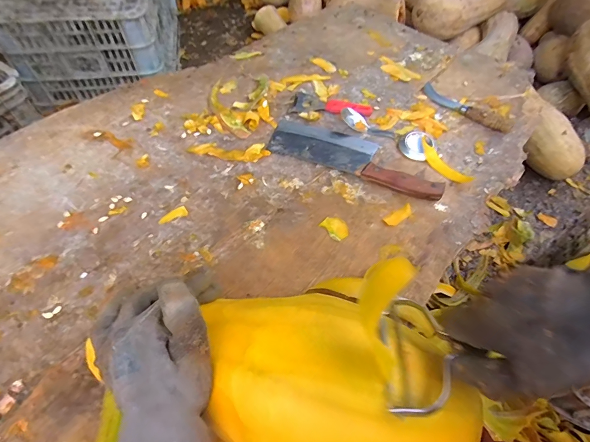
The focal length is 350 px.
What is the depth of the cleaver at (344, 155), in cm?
58.3
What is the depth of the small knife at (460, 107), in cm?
66.6
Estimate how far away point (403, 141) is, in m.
0.609
